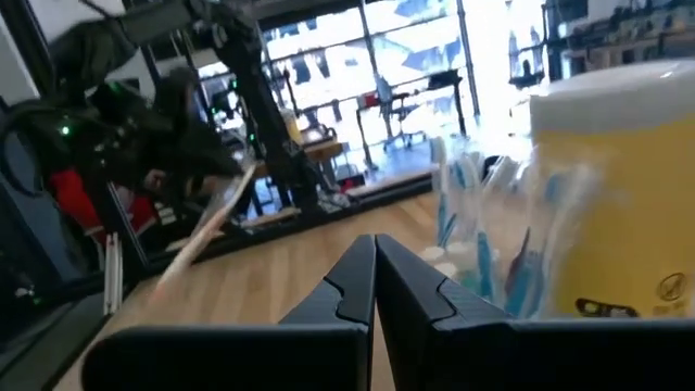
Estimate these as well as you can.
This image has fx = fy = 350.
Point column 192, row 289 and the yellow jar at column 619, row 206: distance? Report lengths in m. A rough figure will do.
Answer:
0.59 metres
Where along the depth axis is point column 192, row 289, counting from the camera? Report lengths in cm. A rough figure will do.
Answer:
59 centimetres
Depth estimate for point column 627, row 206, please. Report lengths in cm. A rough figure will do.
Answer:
24 centimetres
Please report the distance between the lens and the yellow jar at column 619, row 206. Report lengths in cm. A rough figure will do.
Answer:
24 centimetres
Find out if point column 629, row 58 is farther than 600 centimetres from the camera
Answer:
no
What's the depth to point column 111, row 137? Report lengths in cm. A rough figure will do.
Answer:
35 centimetres
